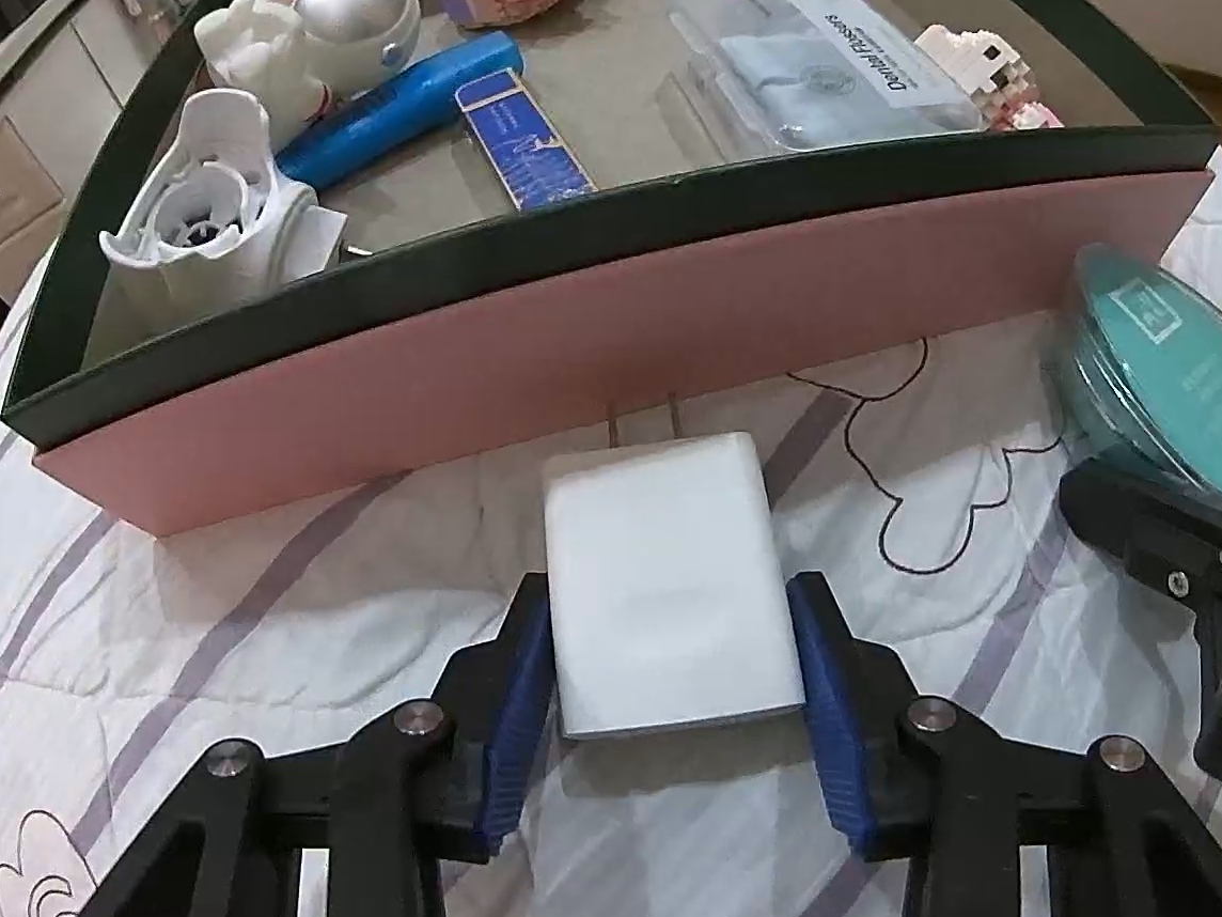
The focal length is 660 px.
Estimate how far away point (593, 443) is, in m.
0.136
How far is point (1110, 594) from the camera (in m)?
0.114
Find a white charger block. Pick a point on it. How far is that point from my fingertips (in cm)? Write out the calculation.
Where the fingertips would meet: at (664, 593), depth ≈ 13.1 cm
White charger block: at (661, 555), depth ≈ 10.8 cm
Forward = object depth − fingertip depth = 10.8 − 13.1 = -2.3 cm
Right of the fingertips ≈ 0.0 cm
Down from the fingertips ≈ -1.3 cm
Total distance = √(forward² + right² + down²) = √((-2.3)² + 0.0² + (-1.3)²) = 2.6 cm
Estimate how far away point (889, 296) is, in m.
0.125
